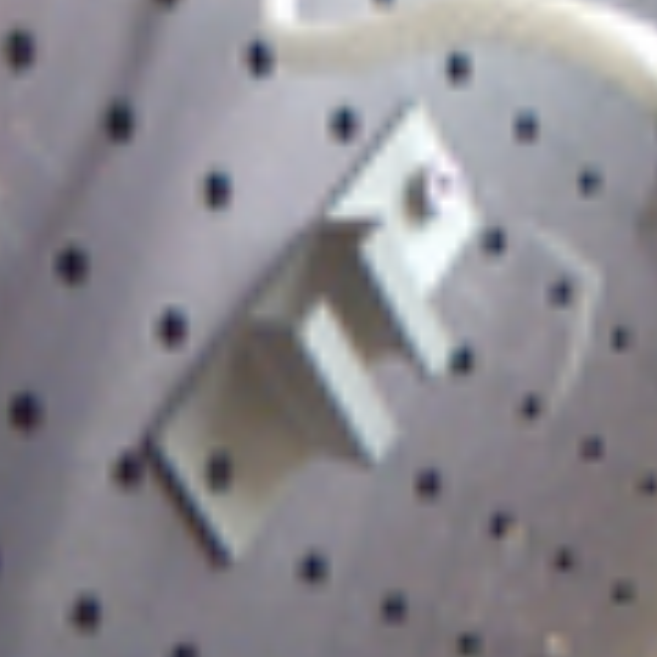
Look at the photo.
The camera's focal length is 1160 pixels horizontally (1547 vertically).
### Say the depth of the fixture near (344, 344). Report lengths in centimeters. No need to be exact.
approximately 24 centimeters

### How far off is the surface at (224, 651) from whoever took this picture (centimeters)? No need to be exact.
approximately 26 centimeters

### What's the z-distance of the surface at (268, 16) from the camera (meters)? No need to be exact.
approximately 0.24 meters

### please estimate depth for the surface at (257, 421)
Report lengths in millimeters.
approximately 259 millimeters

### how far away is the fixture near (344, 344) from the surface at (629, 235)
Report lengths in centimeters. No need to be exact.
approximately 12 centimeters

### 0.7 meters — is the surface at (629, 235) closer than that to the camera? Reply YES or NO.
YES

